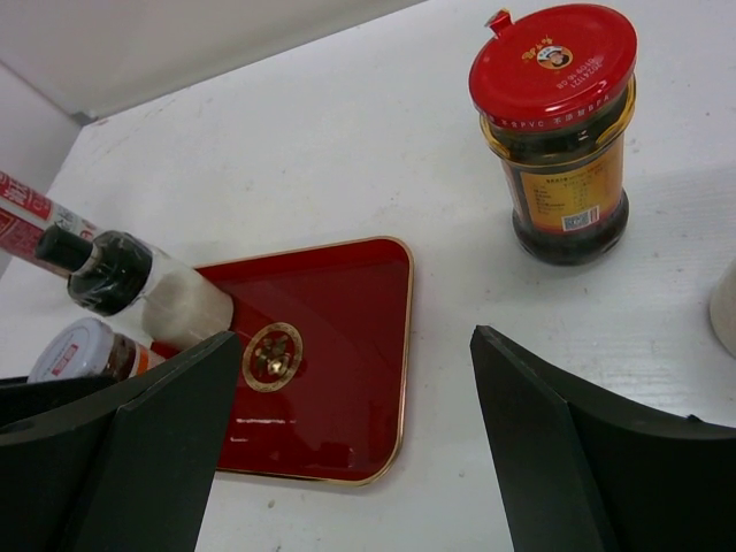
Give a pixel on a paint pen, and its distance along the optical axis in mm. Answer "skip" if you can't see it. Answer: skip
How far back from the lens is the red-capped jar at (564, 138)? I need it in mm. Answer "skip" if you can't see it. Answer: approx. 187 mm
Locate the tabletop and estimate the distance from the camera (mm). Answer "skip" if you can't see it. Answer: (345, 127), 437 mm
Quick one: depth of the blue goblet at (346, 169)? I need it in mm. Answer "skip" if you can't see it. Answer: skip
